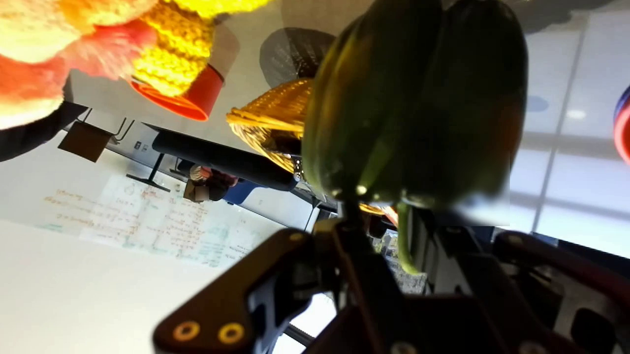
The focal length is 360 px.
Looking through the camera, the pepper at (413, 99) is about 13 cm away.
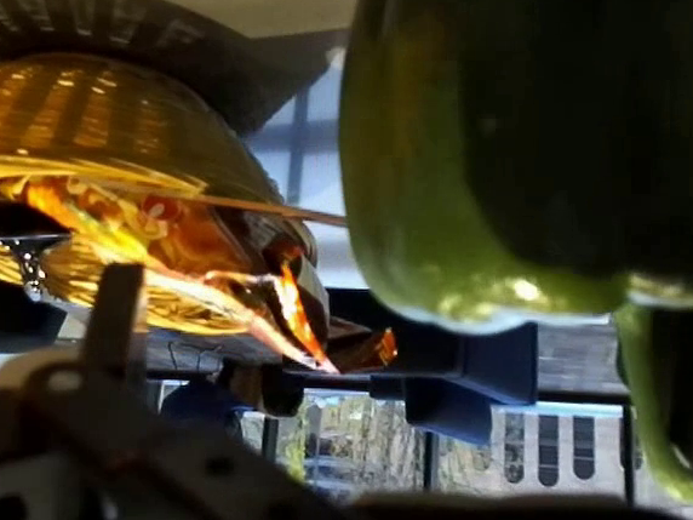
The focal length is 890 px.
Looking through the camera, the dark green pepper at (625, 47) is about 13 cm away.
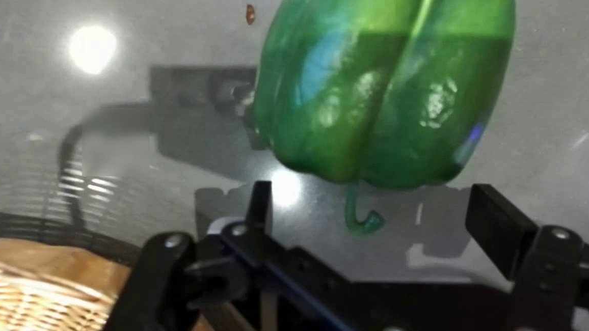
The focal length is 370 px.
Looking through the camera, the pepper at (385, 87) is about 11 cm away.
